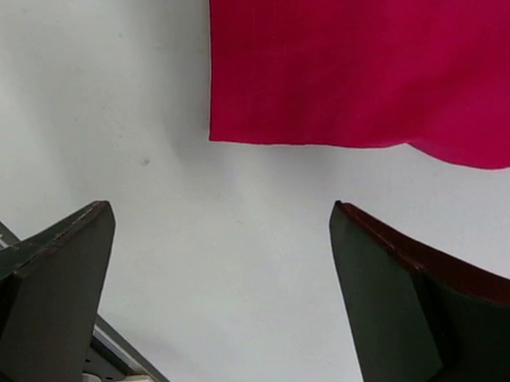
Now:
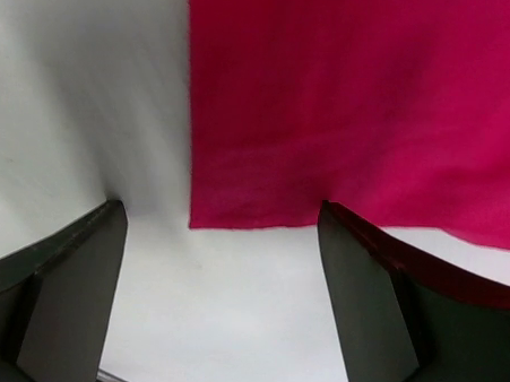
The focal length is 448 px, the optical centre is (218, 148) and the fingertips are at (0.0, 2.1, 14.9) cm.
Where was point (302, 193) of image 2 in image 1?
[298, 107]
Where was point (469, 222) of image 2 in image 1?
[435, 135]
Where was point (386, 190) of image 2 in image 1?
[363, 103]
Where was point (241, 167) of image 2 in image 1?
[248, 76]
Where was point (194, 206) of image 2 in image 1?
[213, 117]
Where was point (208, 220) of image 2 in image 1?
[224, 133]
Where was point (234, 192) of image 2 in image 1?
[244, 103]
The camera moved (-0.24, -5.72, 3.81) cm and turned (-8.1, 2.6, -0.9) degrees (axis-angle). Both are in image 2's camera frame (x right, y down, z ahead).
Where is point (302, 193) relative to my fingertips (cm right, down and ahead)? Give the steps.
Same point in image 1: (298, 107)
Lens distortion: small
Without the rotation = (298, 107) rotated by (8.1, -2.6, 0.9) degrees = (280, 44)
Disparity in y = 44 − 193 = -149 px
Pixels from centre = 44 − 148 = -104 px
Depth = (focal length × move down − pixels from centre × move ahead) / disparity = (448 × (-5.72) − (-104) × 3.81) / (-149) = (-2562.56 − (-396.24)) / (-149) = -2166.32 / (-149) = 14.5 cm
Right of the camera = (x − centre x) × depth / focal length = (302 − 218) × 14.5 / 448 = 2.7 cm
Down from the camera = (y − centre y) × depth / focal length = (193 − 148) × 14.5 / 448 = 1.5 cm
From the fingertips = (right, down, depth) − fingertips = (2.7, 1.5, 14.5) − (0.0, 2.1, 14.9) = (2.7, -0.6, -0.4) cm
Would closing now pinch that exact spot? maybe
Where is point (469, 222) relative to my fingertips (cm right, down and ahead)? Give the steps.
Same point in image 1: (435, 135)
Lens distortion: small
Without the rotation = (435, 135) rotated by (8.1, -2.6, 0.9) degrees = (414, 75)
Disparity in y = 75 − 222 = -147 px
Pixels from centre = 75 − 148 = -73 px
Depth = (focal length × move down − pixels from centre × move ahead) / disparity = (448 × (-5.72) − (-73) × 3.81) / (-147) = (-2562.56 − (-278.13)) / (-147) = -2284.43 / (-147) = 15.5 cm
Right of the camera = (x − centre x) × depth / focal length = (469 − 218) × 15.5 / 448 = 8.7 cm
Down from the camera = (y − centre y) × depth / focal length = (222 − 148) × 15.5 / 448 = 2.6 cm
From the fingertips = (right, down, depth) − fingertips = (8.7, 2.6, 15.5) − (0.0, 2.1, 14.9) = (8.7, 0.5, 0.6) cm
Would closing now pinch that exact spot? no
